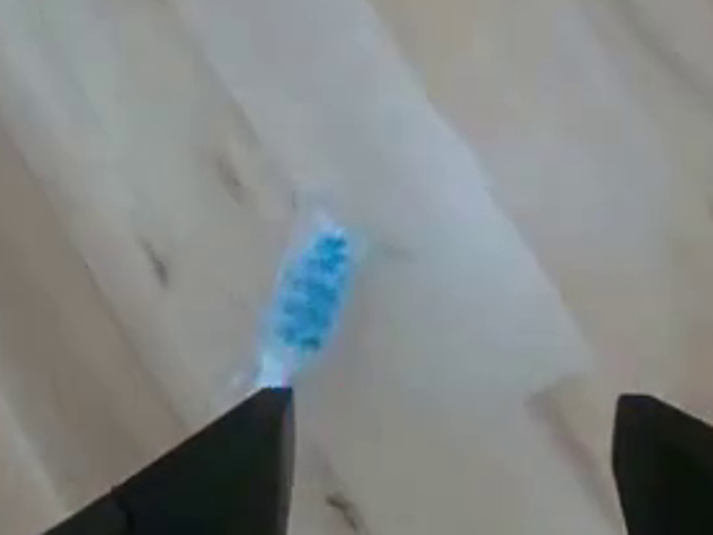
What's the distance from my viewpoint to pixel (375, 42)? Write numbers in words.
Two hundred seventeen millimetres.

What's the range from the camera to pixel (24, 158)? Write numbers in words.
Two hundred eighteen millimetres.

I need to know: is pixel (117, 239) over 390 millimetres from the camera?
No.

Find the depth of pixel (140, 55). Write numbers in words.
Two hundred twenty millimetres.

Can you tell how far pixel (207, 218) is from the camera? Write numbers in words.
Two hundred fourteen millimetres.

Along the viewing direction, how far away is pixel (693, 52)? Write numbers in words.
Two hundred thirteen millimetres.

